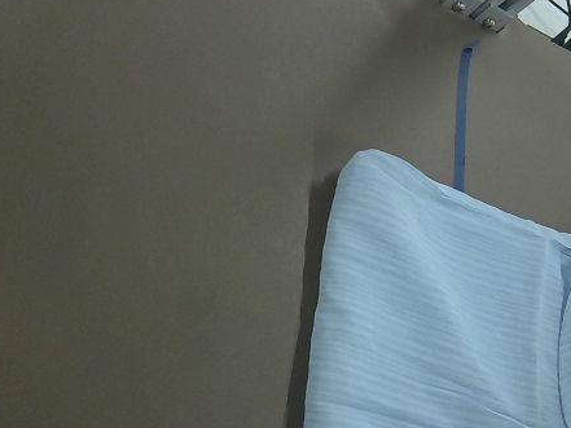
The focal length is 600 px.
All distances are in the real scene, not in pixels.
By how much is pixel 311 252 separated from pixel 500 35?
0.284m

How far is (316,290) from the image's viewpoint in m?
0.366

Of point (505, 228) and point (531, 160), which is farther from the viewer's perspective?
point (531, 160)

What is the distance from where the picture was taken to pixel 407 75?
0.454m

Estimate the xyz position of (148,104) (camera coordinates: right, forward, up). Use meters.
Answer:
(-0.079, 0.355, 0.063)

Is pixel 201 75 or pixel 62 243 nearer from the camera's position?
pixel 62 243

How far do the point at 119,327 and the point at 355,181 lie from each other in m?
0.167

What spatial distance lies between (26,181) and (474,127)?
0.325m

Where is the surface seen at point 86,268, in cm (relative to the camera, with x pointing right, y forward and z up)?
(-10.1, 31.1, -2.8)

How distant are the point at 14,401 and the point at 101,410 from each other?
3.9 cm

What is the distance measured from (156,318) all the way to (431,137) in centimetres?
24.6

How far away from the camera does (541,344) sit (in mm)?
430

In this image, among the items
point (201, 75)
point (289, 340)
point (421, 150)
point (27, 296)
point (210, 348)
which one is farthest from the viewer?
point (421, 150)

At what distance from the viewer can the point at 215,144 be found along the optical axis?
0.367m

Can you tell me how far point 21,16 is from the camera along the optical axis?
33.9cm

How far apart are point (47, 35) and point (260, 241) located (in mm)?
164

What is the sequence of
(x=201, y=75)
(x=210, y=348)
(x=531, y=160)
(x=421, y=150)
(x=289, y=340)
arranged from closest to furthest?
(x=210, y=348), (x=289, y=340), (x=201, y=75), (x=421, y=150), (x=531, y=160)

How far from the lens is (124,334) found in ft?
1.016

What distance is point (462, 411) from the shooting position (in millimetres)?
381

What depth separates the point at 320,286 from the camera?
36.6cm

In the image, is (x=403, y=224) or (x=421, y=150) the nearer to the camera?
(x=403, y=224)

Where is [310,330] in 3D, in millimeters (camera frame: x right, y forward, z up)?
(15, 356, -69)

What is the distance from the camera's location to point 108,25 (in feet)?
1.182
